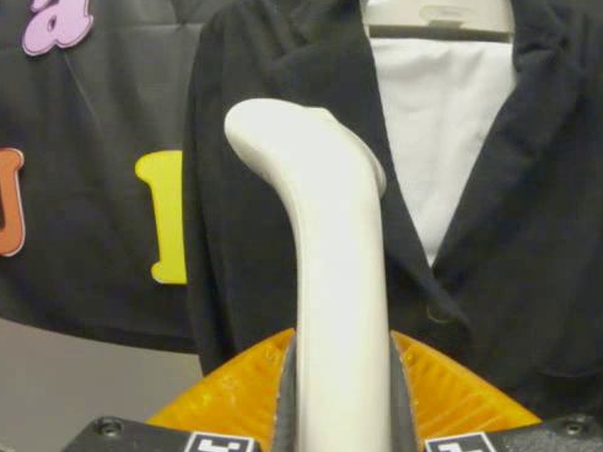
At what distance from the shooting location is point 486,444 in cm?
6.5

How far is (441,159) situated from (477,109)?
0.171 feet

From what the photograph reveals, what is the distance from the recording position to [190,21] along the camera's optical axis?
2.209 ft

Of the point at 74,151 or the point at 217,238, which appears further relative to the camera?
the point at 74,151

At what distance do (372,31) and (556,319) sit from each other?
0.311 m

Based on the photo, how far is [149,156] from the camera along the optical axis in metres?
0.731

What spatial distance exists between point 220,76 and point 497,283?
0.280m

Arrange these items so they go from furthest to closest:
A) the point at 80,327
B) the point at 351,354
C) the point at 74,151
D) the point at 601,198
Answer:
the point at 80,327 → the point at 74,151 → the point at 601,198 → the point at 351,354

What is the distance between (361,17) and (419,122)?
0.345ft

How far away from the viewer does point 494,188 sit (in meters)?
0.249

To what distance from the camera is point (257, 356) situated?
0.125 meters

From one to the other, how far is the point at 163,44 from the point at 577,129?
2.434ft

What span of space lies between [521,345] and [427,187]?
0.172 meters

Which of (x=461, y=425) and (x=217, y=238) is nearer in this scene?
(x=461, y=425)

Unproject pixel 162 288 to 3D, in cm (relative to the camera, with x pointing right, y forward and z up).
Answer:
(-29.5, 79.6, -15.6)

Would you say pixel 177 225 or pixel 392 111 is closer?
pixel 392 111

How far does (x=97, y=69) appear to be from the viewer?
0.691m

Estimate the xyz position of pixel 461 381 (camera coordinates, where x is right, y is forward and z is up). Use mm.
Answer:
(45, 102, -55)

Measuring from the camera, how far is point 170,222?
0.761 m

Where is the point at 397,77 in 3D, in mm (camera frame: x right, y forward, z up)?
(69, 265, 124)

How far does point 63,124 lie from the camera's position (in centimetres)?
71.7

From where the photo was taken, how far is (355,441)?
0.094m

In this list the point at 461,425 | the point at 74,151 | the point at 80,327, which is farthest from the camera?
the point at 80,327
